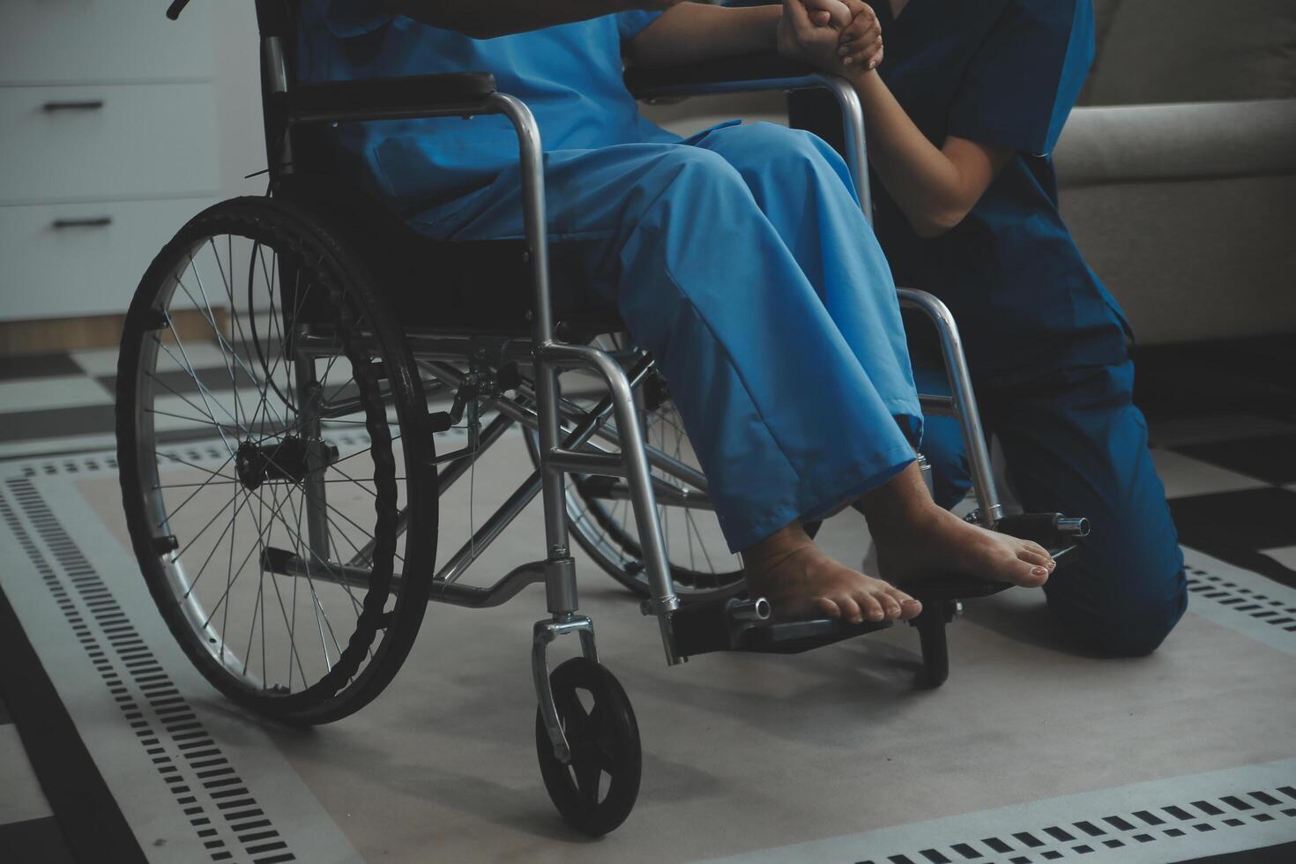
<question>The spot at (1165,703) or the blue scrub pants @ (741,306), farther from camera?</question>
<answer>the spot at (1165,703)</answer>
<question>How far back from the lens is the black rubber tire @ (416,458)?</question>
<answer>2.59 m</answer>
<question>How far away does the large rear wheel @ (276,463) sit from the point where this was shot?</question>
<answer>2.78 m</answer>
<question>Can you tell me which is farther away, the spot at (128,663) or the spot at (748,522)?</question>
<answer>the spot at (128,663)</answer>
